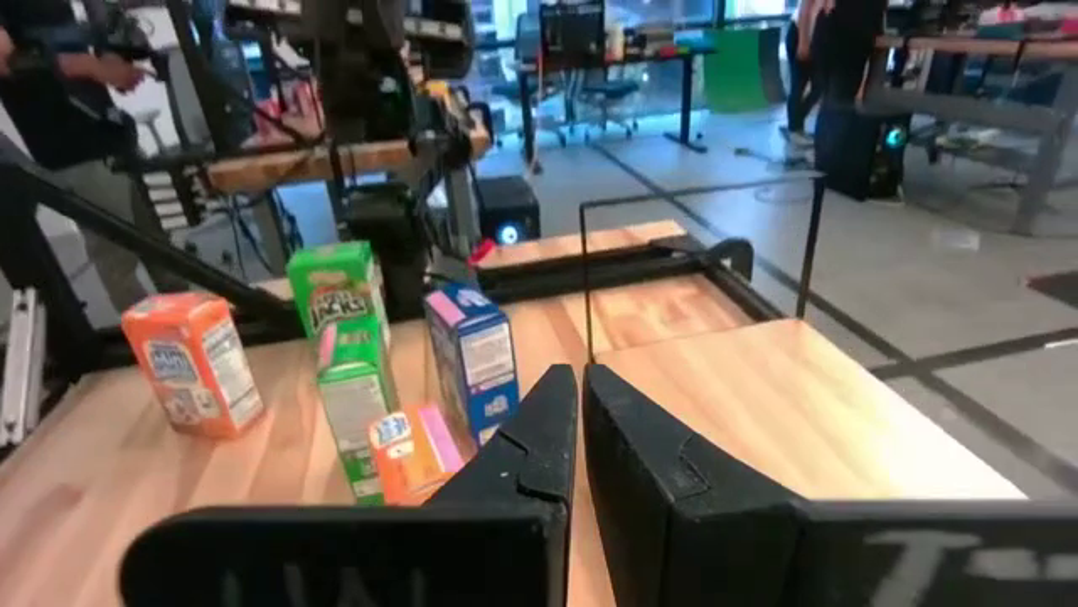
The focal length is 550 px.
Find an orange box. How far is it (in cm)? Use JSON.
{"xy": [177, 326], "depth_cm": 43.6}
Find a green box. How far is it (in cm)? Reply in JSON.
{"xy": [334, 275], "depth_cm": 52.3}
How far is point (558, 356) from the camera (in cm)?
55.8
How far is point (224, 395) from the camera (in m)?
0.467
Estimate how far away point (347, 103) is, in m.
0.474
